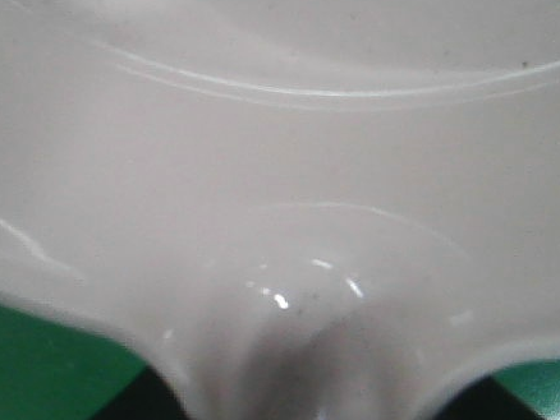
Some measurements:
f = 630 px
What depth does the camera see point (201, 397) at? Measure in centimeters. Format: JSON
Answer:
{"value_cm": 8.6}
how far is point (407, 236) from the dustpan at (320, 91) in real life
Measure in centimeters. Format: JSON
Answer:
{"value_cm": 3.0}
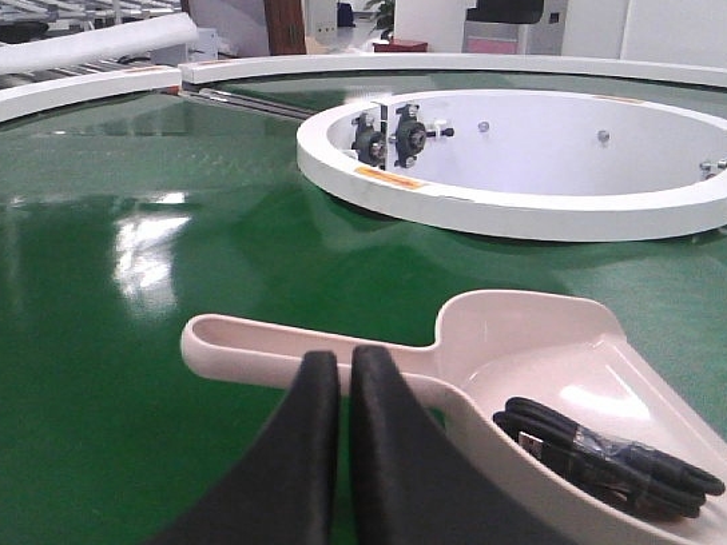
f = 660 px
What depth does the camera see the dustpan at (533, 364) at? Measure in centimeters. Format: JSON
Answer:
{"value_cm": 43.7}
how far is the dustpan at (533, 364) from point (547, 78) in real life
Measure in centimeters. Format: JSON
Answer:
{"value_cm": 127.3}
